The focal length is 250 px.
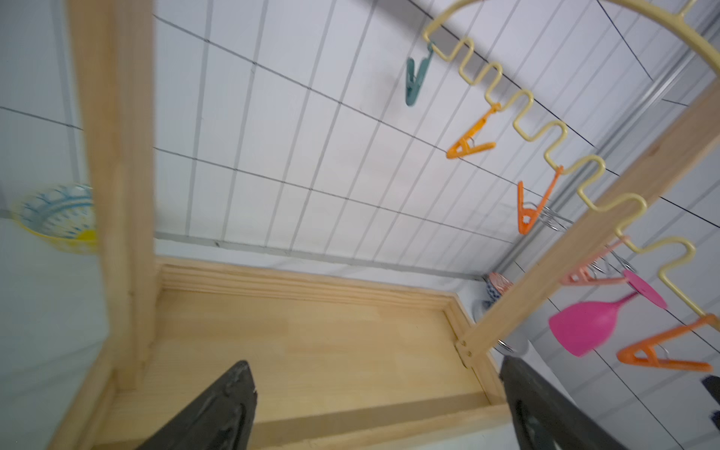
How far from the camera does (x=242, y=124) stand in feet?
1.16

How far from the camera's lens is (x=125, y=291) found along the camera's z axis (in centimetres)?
20.2

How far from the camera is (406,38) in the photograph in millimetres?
383

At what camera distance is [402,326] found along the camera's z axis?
488mm

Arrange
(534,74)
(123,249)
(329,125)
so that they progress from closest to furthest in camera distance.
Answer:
(123,249), (329,125), (534,74)

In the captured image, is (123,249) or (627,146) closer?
(123,249)

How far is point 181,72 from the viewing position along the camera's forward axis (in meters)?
0.31

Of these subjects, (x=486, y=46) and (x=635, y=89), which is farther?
(x=635, y=89)

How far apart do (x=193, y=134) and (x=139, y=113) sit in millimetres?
214

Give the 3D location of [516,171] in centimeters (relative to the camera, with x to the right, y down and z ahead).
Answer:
(34.4, -12.0, 59.6)

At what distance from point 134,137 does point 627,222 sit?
517 millimetres

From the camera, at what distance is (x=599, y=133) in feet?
1.94

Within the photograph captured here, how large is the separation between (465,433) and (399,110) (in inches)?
19.57

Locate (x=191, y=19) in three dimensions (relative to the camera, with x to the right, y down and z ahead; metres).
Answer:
(-0.200, -0.216, 0.282)

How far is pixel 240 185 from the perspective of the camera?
1.312 feet

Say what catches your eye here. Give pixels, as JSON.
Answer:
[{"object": "pale-yellow clothes hanger", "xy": [522, 129]}]

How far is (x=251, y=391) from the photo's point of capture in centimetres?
9.4

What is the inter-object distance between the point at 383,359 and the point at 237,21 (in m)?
0.48
